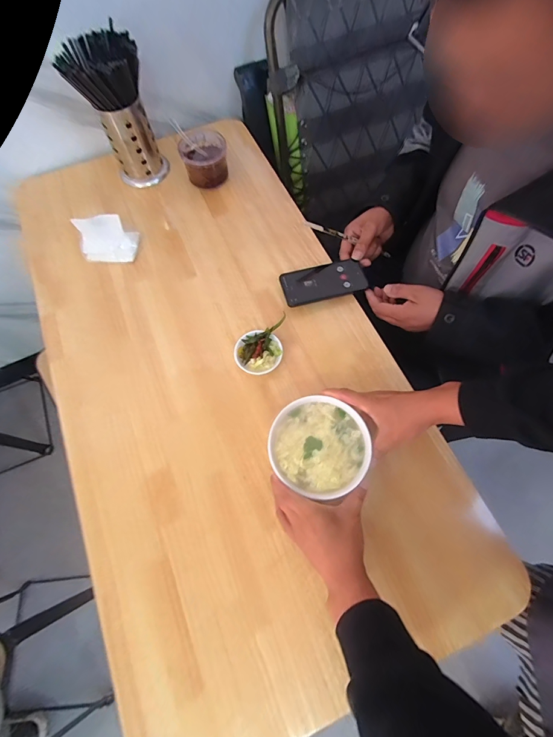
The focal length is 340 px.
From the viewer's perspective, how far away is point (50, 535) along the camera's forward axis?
136.5 centimetres

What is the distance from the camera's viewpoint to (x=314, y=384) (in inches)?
24.18

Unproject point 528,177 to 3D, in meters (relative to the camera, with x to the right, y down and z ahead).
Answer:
(0.350, -0.266, 0.474)

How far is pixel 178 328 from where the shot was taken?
675 mm

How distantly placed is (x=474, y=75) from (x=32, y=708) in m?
1.749

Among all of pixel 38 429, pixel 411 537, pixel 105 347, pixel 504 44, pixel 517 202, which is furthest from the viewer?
pixel 38 429

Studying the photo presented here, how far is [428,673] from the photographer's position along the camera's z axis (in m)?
0.314

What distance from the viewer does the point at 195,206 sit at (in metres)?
0.803

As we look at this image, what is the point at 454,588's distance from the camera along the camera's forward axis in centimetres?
49.5

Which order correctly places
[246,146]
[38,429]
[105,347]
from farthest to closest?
[38,429] → [246,146] → [105,347]

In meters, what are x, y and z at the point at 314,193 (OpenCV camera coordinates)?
(0.119, -0.542, 1.057)

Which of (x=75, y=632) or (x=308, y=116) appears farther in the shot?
(x=75, y=632)

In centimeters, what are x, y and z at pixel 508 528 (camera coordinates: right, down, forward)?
(77.0, 53.3, 113.3)

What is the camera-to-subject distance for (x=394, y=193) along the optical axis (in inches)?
28.76

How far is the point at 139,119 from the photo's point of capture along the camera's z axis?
2.471 ft

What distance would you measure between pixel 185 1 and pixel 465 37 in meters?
0.760

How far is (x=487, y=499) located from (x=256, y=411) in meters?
1.030

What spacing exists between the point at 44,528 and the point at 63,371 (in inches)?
43.51

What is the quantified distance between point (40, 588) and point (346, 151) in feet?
5.843

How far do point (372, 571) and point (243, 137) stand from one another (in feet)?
3.337

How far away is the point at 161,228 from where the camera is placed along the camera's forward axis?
0.782 m

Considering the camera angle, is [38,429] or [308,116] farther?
[38,429]

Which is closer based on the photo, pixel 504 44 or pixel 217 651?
pixel 504 44
